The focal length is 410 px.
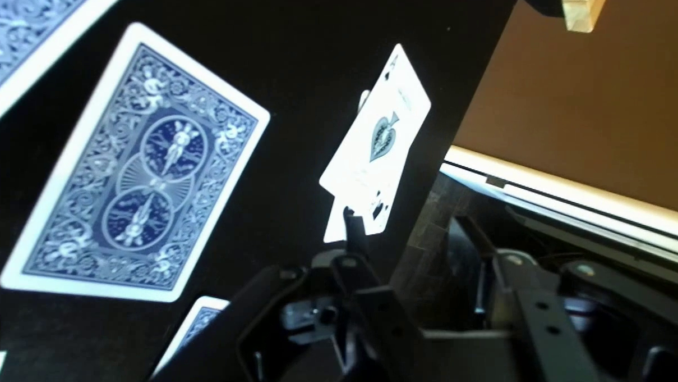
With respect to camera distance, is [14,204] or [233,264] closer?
[14,204]

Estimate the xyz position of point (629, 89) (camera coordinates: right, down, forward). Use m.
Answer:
(1.111, -0.390, 1.587)

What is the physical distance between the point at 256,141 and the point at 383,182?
112 mm

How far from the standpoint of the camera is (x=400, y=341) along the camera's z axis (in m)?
0.084

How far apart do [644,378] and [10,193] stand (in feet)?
0.578

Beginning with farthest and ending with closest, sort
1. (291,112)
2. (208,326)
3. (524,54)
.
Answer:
1. (524,54)
2. (291,112)
3. (208,326)

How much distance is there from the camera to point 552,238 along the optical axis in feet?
14.519

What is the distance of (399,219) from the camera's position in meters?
0.302

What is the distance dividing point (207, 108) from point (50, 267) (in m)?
0.075

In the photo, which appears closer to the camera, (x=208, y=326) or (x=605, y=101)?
(x=208, y=326)

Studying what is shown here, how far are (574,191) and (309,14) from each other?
73.10 inches

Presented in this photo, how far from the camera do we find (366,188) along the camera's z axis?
0.840 feet

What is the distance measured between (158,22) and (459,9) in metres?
0.201

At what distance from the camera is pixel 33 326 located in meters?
0.135

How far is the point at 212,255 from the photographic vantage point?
7.18 inches

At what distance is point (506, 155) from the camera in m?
1.938

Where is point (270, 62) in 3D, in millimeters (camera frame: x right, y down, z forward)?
(-29, -54, 172)

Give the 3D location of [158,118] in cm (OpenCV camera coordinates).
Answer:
(-6.3, -2.5, 14.4)

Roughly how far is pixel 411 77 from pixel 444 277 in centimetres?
344.6

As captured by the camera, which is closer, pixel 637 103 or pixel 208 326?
pixel 208 326

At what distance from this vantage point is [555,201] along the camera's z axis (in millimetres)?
1891

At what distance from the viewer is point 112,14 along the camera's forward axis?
12.3 cm

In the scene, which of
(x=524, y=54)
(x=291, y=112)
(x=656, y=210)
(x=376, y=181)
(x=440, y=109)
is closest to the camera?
(x=291, y=112)
